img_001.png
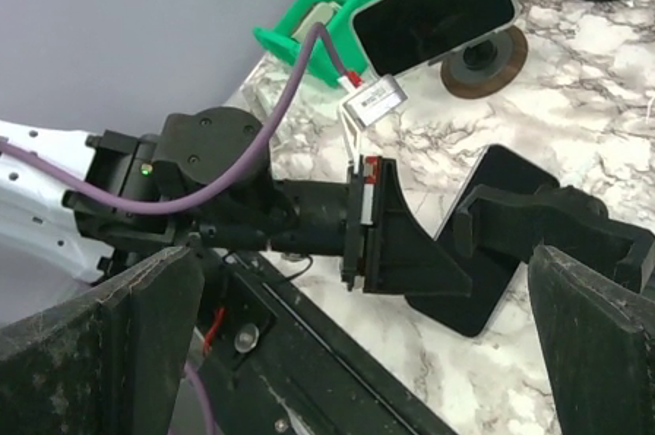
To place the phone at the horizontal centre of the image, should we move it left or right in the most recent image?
Left.

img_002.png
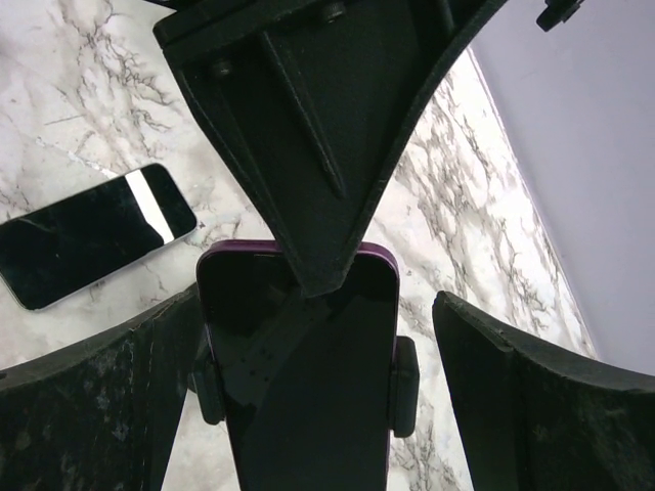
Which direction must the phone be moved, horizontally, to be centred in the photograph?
Right.

